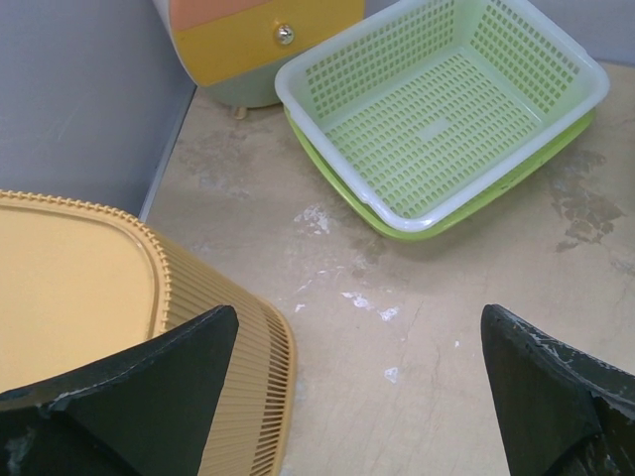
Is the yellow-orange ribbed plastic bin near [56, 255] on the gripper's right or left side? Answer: left
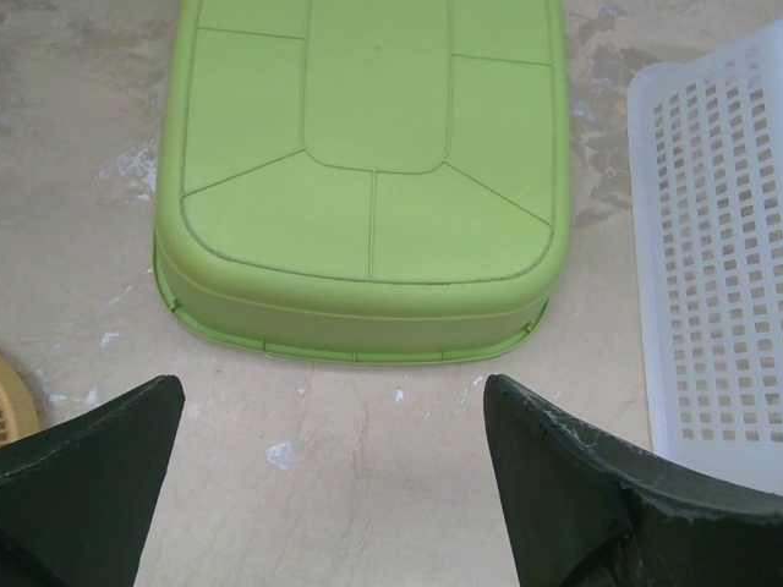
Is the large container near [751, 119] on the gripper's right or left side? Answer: right
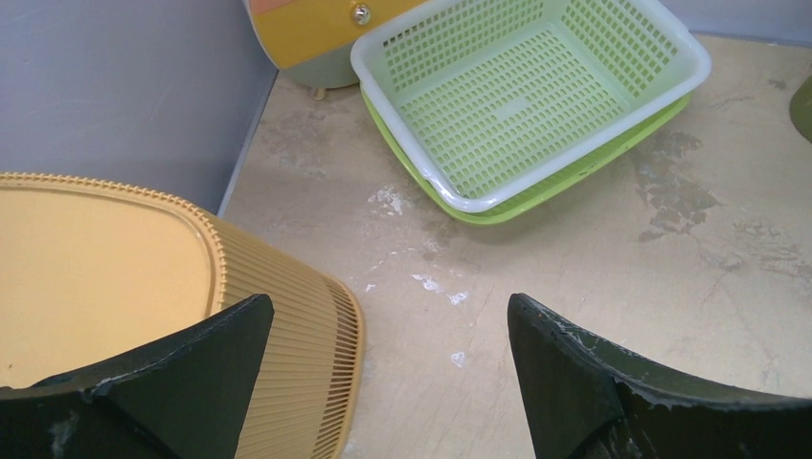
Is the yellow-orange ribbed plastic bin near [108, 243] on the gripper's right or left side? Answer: left
